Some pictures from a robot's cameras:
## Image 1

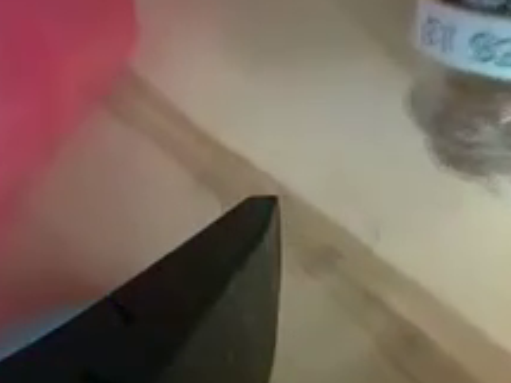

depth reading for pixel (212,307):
8 cm.
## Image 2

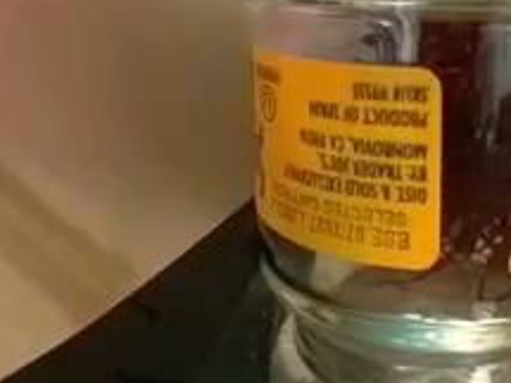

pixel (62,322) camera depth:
13 cm.
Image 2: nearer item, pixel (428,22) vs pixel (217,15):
Pixel (428,22).
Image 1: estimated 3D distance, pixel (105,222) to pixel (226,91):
5 cm.
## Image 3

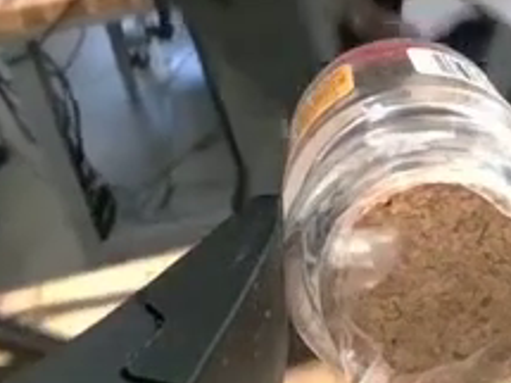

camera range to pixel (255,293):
8 cm.
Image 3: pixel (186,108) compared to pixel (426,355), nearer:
Pixel (426,355).
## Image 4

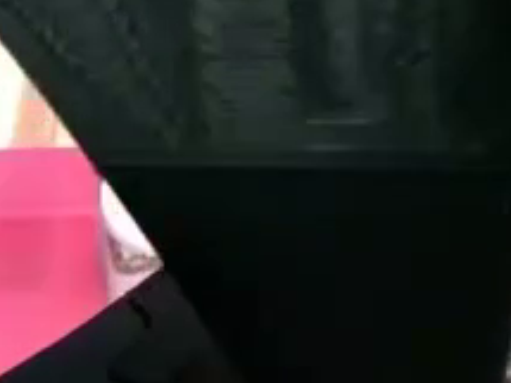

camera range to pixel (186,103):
5 cm.
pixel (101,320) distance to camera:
7 cm.
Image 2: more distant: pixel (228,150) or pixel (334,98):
Pixel (228,150).
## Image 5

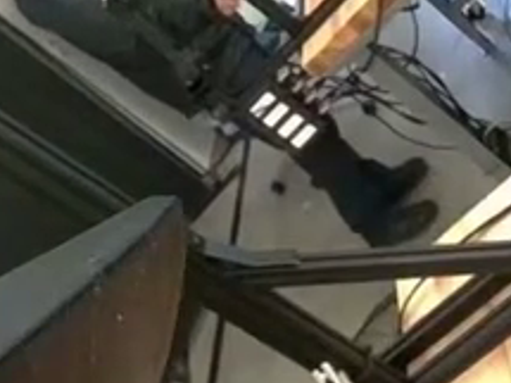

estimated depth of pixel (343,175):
229 cm.
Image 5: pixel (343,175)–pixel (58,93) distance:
195 cm.
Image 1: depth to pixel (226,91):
17 cm.
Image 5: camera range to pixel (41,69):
377 cm.
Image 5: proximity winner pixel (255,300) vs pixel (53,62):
Pixel (255,300).
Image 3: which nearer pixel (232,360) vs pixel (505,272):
Pixel (232,360).
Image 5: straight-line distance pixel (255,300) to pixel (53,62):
333 cm.
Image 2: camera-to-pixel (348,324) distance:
8 cm.
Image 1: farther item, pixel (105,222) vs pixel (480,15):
Pixel (105,222).
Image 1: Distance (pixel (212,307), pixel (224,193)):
11 cm.
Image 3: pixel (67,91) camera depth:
180 cm.
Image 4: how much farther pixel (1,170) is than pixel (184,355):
30 cm.
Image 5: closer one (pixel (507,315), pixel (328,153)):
Pixel (507,315).
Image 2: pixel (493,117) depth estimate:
7 cm.
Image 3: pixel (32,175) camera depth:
265 cm.
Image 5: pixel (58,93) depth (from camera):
379 cm.
